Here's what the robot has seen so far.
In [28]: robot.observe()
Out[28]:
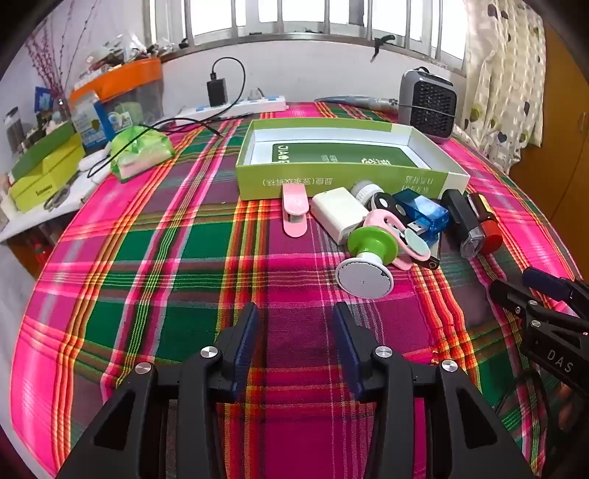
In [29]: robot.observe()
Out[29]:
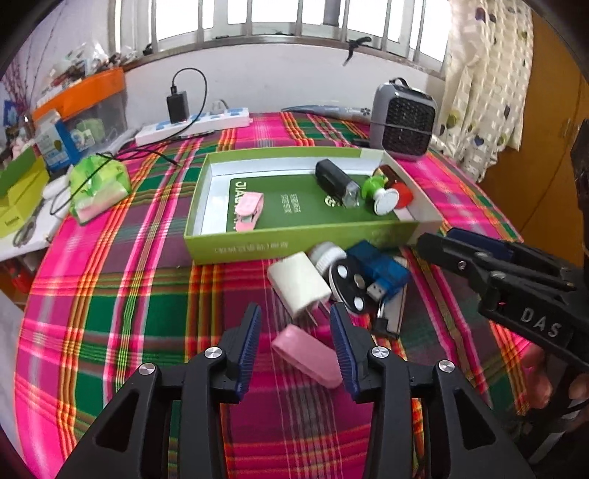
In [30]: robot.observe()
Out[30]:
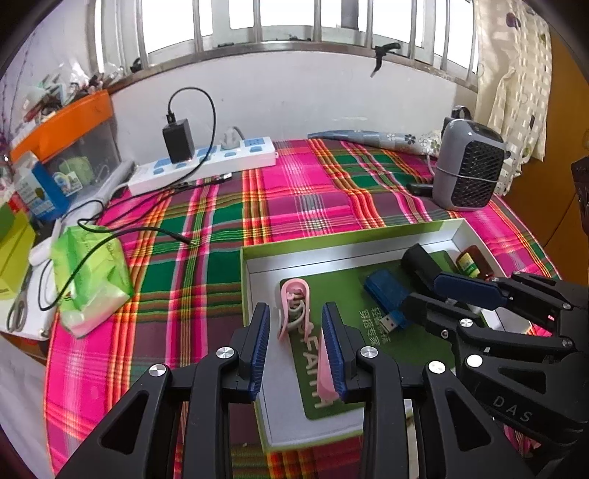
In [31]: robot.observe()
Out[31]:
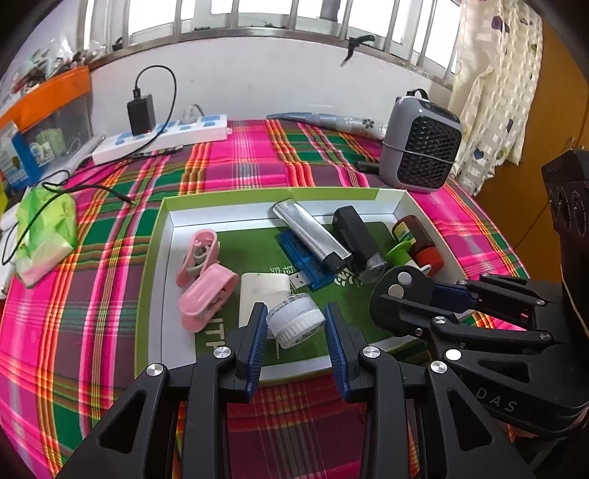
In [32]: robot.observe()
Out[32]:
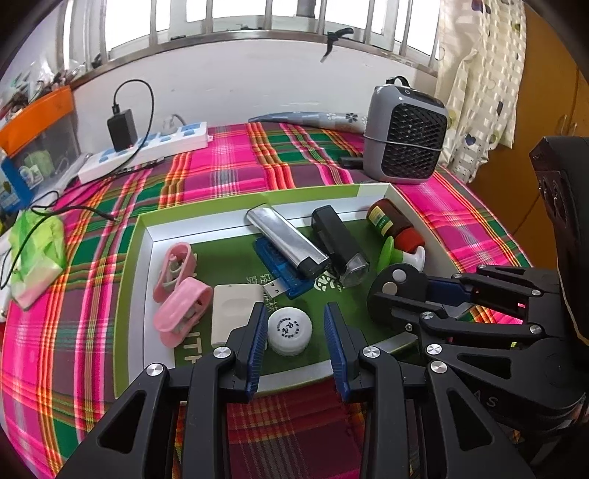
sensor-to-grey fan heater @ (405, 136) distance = 21.8 cm
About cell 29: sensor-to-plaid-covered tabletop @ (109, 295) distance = 15.5 cm
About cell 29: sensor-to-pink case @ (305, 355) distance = 12.1 cm
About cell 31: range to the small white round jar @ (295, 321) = 10.0 cm
